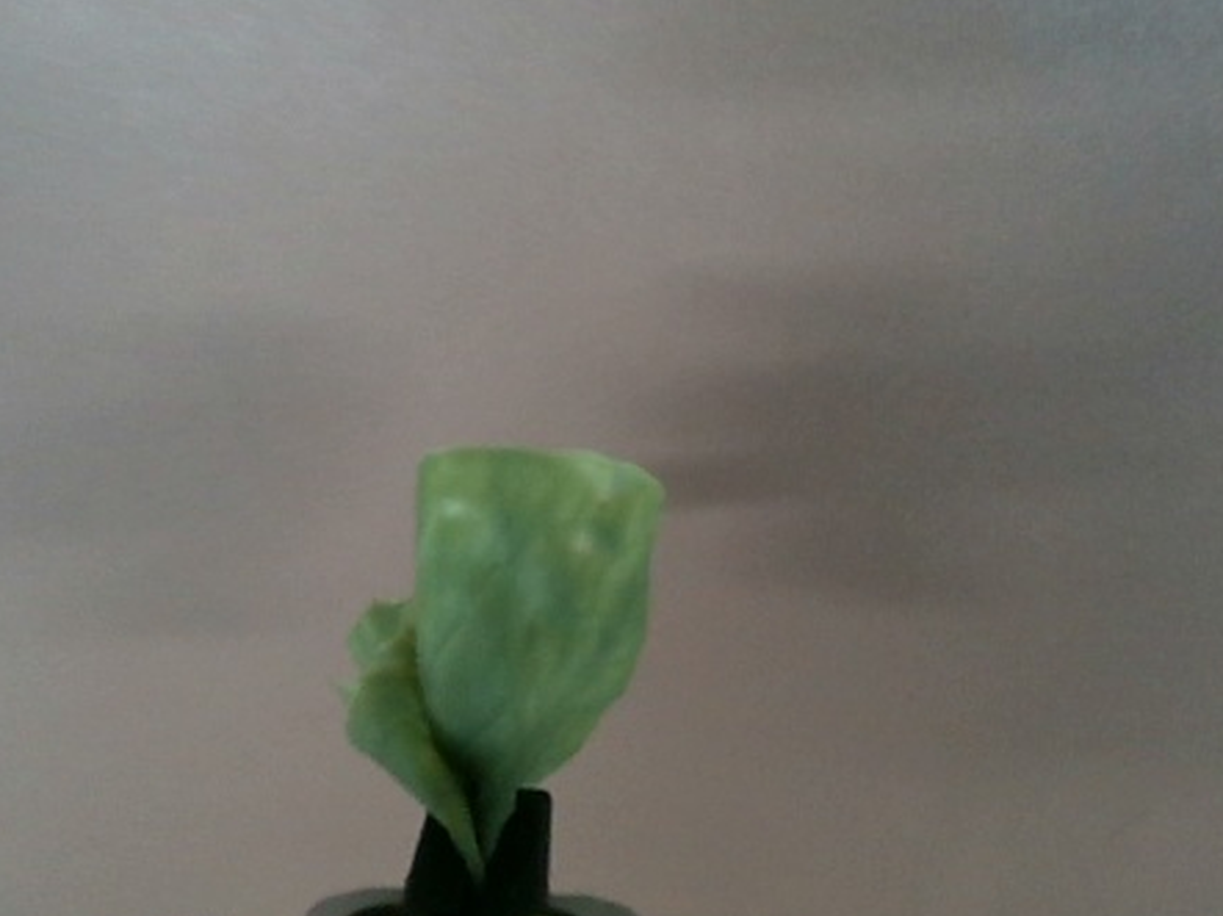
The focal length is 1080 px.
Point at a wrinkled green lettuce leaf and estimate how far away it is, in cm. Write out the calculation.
Location: (496, 671)
Edge pixels: (428, 808), (574, 452)
Apparent size = sqrt((574 - 428)^2 + (808 - 452)^2) = 385 px
Actual size ≈ 5.0 cm
Depth = focal length * actual size / apparent size = 1080 * 5.0 / 385 = 14.0 cm
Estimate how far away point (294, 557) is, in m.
0.328
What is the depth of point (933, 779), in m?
0.349
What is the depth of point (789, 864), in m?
0.366
